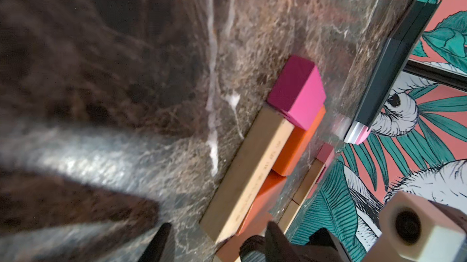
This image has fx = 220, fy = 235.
From the wrist cam's viewpoint, getting the tool on the pink block at (296, 95) means going up.
Moving straight along its axis, the tool tip reaches the level of the pink block at (296, 95) after 0.044 m.
Seen from the wrist camera, the pink block at (296, 95) is offset from the fingertips by 0.041 m right.
